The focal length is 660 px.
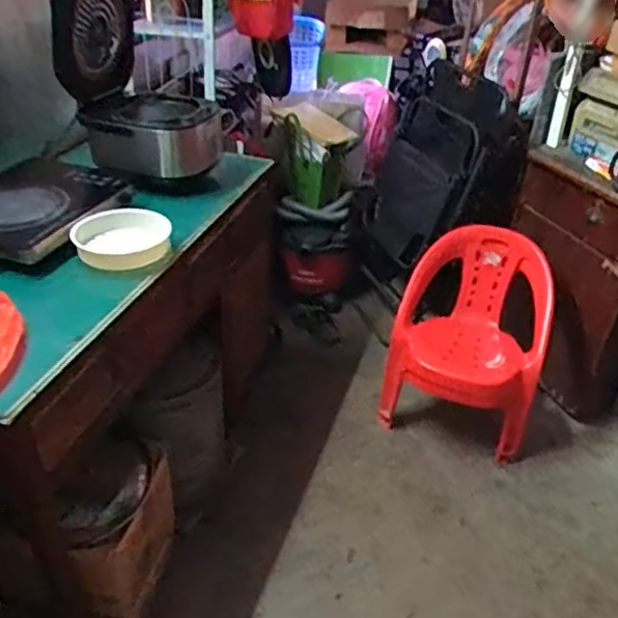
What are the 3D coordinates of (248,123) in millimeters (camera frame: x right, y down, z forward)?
(-241, -737, 2617)

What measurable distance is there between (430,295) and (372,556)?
1.10 meters

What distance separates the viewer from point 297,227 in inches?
107.85

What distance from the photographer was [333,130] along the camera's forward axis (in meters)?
2.74

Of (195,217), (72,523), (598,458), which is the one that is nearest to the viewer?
(72,523)

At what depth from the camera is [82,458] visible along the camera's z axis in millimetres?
1522

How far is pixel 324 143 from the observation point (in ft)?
8.92

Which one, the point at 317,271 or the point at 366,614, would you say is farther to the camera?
the point at 317,271

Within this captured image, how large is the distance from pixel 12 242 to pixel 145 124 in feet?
1.51

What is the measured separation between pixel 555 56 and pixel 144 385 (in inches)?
70.08

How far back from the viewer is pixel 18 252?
4.576 feet

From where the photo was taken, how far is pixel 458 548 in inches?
76.22

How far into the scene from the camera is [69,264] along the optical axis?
4.814 feet

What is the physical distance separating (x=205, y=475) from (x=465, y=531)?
82.1 cm

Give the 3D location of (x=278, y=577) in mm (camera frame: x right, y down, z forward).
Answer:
(-85, 744, 1824)

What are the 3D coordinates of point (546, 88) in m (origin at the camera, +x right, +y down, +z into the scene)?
(0.832, -0.770, 2.298)

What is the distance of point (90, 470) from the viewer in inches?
61.62

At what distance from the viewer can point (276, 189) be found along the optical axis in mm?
2671

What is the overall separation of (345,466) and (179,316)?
0.88 metres

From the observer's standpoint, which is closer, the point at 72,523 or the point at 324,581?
the point at 72,523

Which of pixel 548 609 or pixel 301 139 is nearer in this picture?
pixel 548 609

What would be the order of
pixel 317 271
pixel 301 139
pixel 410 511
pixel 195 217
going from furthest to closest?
pixel 317 271 > pixel 301 139 > pixel 410 511 > pixel 195 217

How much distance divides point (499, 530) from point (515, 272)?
844mm
